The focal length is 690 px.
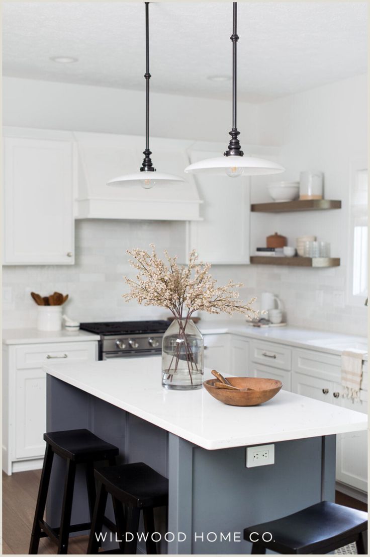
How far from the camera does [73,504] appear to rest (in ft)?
12.5

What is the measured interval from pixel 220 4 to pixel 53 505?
292cm

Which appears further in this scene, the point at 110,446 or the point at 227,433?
the point at 110,446

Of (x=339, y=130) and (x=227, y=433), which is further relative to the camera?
(x=339, y=130)

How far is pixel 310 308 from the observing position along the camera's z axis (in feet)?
19.2

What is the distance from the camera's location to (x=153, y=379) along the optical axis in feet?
11.4

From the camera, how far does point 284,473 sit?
2830 millimetres

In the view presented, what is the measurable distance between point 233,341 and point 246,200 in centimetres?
128

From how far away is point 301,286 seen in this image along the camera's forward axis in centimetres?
597

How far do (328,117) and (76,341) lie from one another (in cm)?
272

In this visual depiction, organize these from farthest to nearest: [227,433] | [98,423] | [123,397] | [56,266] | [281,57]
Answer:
[56,266]
[281,57]
[98,423]
[123,397]
[227,433]

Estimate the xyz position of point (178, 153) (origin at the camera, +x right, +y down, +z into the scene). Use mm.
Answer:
(-53, -1055, 5809)

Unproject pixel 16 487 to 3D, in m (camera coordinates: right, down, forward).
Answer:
(-1.15, 1.43, 4.70)

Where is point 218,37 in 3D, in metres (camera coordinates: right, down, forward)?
(0.21, -1.51, 4.32)

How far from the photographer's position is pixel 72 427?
3855 mm

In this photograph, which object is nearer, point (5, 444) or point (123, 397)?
point (123, 397)

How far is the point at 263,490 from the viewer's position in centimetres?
279

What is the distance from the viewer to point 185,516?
2.51 m

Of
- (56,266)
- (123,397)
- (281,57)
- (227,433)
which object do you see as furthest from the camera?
(56,266)

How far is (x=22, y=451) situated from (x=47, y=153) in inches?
89.1

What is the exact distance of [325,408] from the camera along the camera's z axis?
9.52ft

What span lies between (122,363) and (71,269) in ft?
6.69

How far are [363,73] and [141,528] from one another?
370 cm
